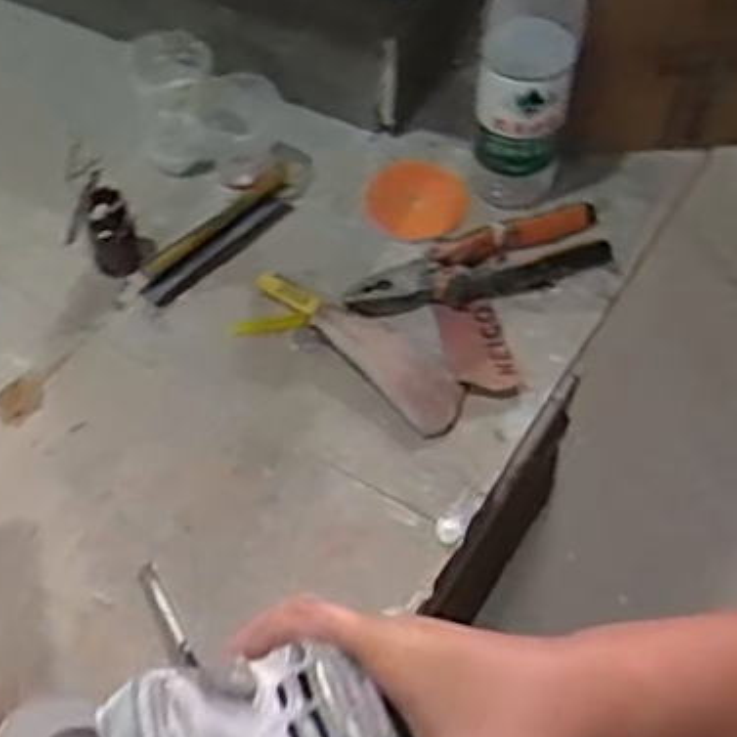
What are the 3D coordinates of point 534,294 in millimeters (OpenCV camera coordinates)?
(119, -53, 818)

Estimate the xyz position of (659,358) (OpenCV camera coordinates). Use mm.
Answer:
(434, -12, 1702)

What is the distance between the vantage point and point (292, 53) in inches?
34.16

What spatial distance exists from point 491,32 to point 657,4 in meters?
0.113

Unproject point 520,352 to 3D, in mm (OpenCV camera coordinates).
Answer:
(106, -10, 789)

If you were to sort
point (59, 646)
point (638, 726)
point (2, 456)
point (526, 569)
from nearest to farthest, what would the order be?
point (638, 726), point (59, 646), point (2, 456), point (526, 569)

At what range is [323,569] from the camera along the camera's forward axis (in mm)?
687

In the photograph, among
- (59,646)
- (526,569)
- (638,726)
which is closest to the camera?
(638,726)

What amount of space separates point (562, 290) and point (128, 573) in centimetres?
37.6

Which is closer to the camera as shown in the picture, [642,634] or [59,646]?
[642,634]

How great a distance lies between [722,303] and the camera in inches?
69.68

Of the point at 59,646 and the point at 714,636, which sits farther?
the point at 59,646

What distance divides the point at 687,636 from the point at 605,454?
120.4 centimetres

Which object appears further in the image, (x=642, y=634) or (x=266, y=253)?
(x=266, y=253)

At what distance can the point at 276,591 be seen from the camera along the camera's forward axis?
67.4cm

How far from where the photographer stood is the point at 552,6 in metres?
0.767

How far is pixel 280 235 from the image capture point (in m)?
0.835

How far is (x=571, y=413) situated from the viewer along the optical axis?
1.605 metres

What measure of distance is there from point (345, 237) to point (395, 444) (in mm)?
188

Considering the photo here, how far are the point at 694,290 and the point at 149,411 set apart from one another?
1.214 meters

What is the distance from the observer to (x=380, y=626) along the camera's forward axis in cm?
38.9

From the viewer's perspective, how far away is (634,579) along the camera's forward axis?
5.061 feet

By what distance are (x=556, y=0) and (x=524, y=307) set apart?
20.7cm
